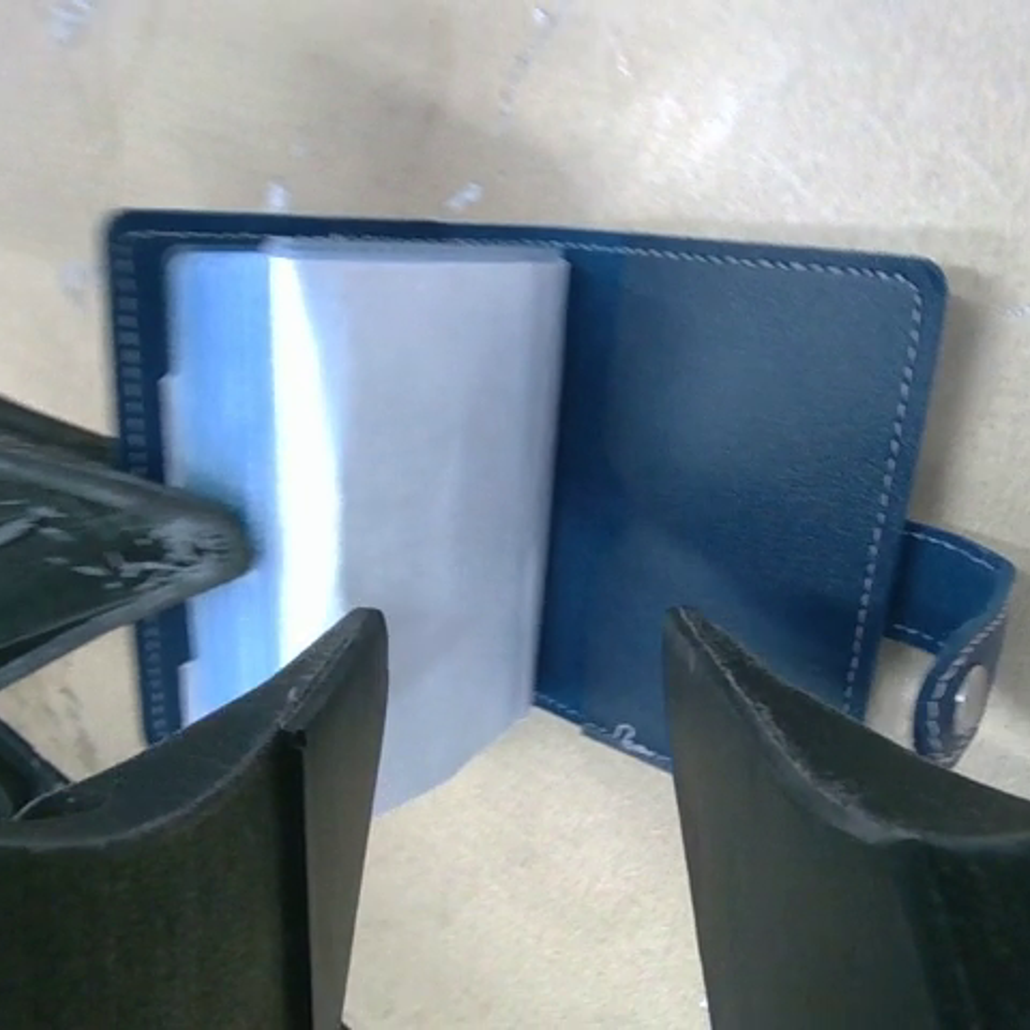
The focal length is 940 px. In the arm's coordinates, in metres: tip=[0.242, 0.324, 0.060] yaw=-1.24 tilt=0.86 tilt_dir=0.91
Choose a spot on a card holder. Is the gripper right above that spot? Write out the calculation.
Card holder: at (743, 473)
Going straight down, the gripper lands at: (631, 573)
Gap right in the picture: about 0.022 m
Gap up in the picture: about 0.022 m
Picture right, in the arm's axes = (cos(yaw), sin(yaw)) = (cos(-1.24), sin(-1.24)) = (0.325, -0.946)
Picture up, in the arm's axes = (-sin(yaw), cos(yaw)) = (0.946, 0.325)
Move = gap right * picture right + gap up * picture up = 0.022 * (0.325, -0.946) + 0.022 * (0.946, 0.325) = (0.028, -0.014) m
Target = tip + move = (0.242, 0.324) + (0.028, -0.014) = (0.270, 0.310) m
Distance to move = sqrt(0.028^2 + (-0.014)^2) = 0.031 m
Lined up (within 0.02 m)? 0.031 >= 0.02, so no
